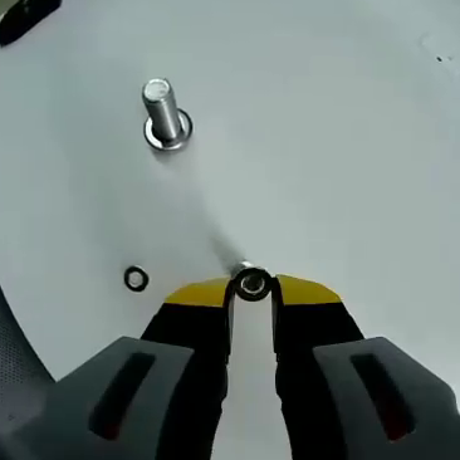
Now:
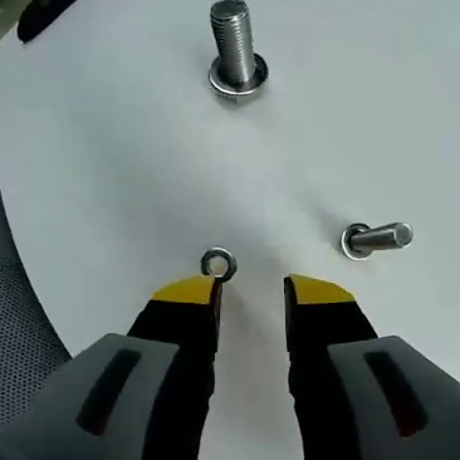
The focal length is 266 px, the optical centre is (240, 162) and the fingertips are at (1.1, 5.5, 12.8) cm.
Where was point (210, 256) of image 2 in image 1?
[129, 272]
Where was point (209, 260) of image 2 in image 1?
[129, 275]
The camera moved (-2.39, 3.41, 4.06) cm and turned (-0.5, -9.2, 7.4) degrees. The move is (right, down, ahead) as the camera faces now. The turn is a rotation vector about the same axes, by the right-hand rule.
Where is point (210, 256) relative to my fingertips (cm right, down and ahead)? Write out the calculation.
In image 1: (129, 272)
Lens distortion: too large to triangulate
Estimated depth: about 14.0 cm
Right of the camera: about -1.6 cm
Down from the camera: about 5.2 cm
From the fingertips = (right, down, depth) - fingertips = (-1.6, 5.2, 14.0) - (1.1, 5.5, 12.8) = (-2.7, -0.3, 1.2) cm
Would closing now pinch that exact spot? maybe
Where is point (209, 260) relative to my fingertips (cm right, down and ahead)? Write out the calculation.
In image 1: (129, 275)
Lens distortion: too large to triangulate
Estimated depth: about 13.9 cm
Right of the camera: about -1.7 cm
Down from the camera: about 5.4 cm
From the fingertips = (right, down, depth) - fingertips = (-1.7, 5.4, 13.9) - (1.1, 5.5, 12.8) = (-2.8, -0.1, 1.1) cm
Would closing now pinch that exact spot? maybe
